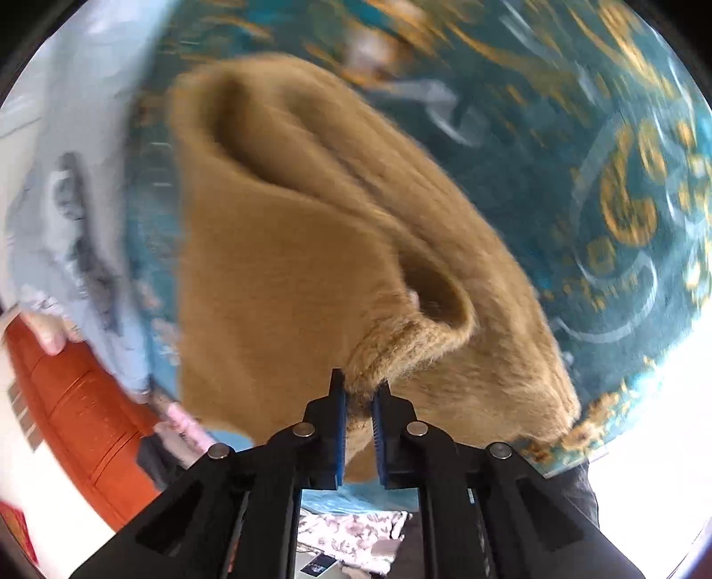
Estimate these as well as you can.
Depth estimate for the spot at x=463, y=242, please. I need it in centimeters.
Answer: 14 cm
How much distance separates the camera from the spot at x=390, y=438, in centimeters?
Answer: 8 cm
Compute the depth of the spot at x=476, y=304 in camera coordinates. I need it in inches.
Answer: 6 in
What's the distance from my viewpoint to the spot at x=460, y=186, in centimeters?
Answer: 14 cm
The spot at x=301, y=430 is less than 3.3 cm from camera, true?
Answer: no
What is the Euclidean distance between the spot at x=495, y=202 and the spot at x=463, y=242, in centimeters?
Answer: 3 cm
